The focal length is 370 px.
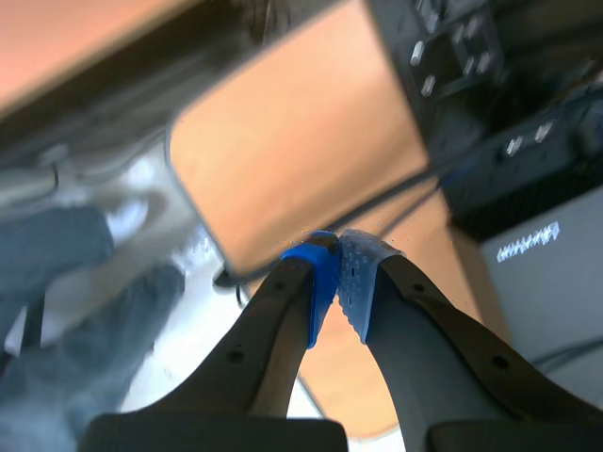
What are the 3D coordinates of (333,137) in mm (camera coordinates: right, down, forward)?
(29, -96, 371)

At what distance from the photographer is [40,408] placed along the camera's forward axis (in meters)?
0.712

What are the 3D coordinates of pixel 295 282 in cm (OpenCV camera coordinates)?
(-0.2, 1.3, 9.5)

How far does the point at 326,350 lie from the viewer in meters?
0.441

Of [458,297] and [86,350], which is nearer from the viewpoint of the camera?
[458,297]

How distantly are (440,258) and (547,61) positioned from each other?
0.219m

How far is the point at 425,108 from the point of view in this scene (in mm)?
363

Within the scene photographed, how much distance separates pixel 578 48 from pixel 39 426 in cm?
101.7

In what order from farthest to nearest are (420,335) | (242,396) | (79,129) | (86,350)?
(86,350) > (79,129) > (420,335) > (242,396)

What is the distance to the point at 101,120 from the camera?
24.22 inches

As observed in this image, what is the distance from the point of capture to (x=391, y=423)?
47.8 cm

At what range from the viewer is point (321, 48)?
1.141 feet

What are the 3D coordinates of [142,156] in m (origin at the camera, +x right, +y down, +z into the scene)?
(-0.467, -0.221, 1.068)

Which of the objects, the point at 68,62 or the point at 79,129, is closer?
the point at 68,62

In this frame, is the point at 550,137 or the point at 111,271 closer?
the point at 550,137

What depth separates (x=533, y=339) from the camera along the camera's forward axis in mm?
362

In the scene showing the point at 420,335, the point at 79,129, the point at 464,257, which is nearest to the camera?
the point at 420,335

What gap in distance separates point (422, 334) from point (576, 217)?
330 mm

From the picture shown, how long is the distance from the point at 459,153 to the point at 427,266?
0.433 feet

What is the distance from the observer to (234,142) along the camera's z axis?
0.367 m

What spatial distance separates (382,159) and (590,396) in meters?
0.333

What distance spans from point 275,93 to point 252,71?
0.029 m

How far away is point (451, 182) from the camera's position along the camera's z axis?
381 millimetres
